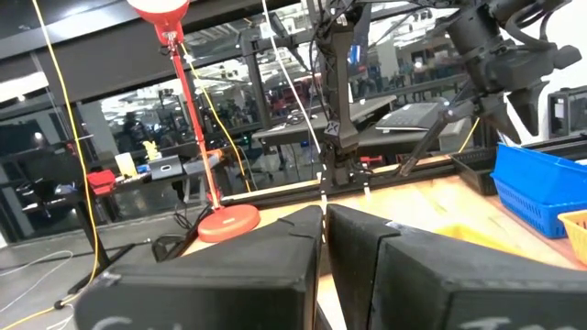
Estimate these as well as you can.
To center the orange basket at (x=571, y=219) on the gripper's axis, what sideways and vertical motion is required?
13 inches to the right; 5 inches down
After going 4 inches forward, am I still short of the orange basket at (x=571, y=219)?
Yes
